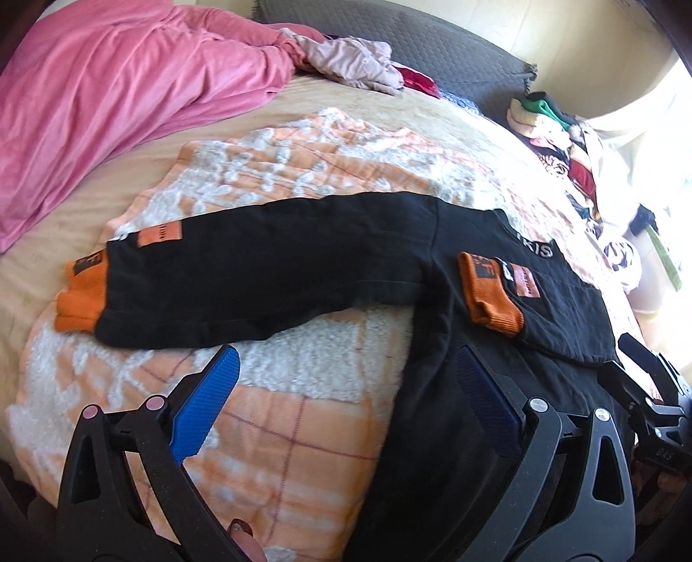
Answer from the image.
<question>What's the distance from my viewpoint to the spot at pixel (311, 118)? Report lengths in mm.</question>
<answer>386</answer>
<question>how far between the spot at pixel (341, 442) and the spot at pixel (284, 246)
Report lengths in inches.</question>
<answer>6.0</answer>
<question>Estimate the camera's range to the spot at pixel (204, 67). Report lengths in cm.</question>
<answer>29.7</answer>
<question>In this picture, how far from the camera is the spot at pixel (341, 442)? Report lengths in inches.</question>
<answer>5.2</answer>
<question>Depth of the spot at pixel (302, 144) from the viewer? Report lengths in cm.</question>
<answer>35.2</answer>
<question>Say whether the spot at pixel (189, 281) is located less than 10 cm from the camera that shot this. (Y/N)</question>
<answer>N</answer>
